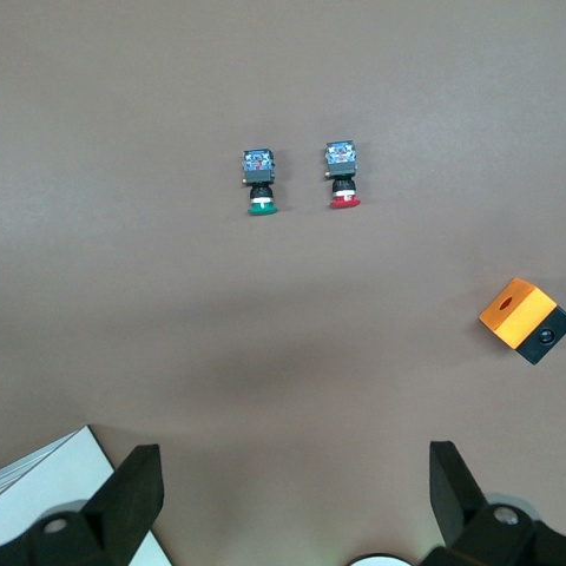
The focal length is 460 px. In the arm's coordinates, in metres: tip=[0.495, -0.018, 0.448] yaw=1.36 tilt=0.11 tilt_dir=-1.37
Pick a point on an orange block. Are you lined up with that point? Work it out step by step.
Orange block: pixel (515, 313)
Spot straight below the gripper: (349, 274)
Offset right in the picture: about 0.197 m
Offset up in the picture: about -0.036 m
Picture right, in the arm's axes = (cos(yaw), sin(yaw)) = (cos(1.36), sin(1.36)) = (0.209, 0.978)
Picture up, in the arm's axes = (-sin(yaw), cos(yaw)) = (-0.978, 0.209)
Move = offset right * picture right + offset up * picture up = 0.197 * (0.209, 0.978) + (-0.036) * (-0.978, 0.209) = (0.076, 0.185) m
Target = tip + move = (0.495, -0.018) + (0.076, 0.185) = (0.571, 0.167) m
Length of the move = sqrt(0.076^2 + 0.185^2) = 0.200 m
Lined up (within 0.02 m)? 0.200 >= 0.02, so no
